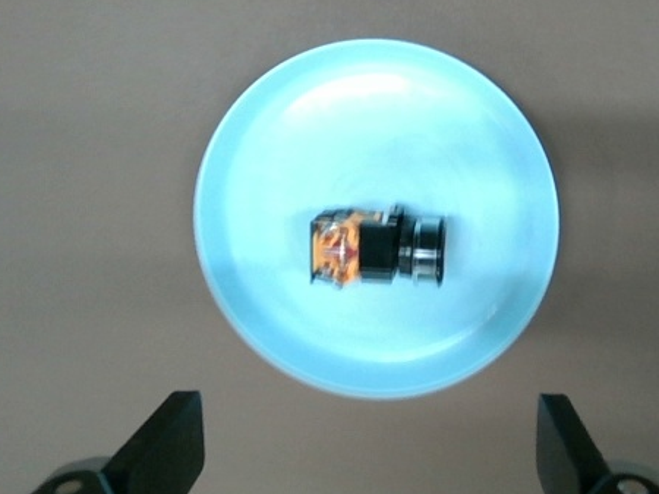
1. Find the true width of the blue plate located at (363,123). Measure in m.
~0.185 m
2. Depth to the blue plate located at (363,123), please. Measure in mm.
~288 mm
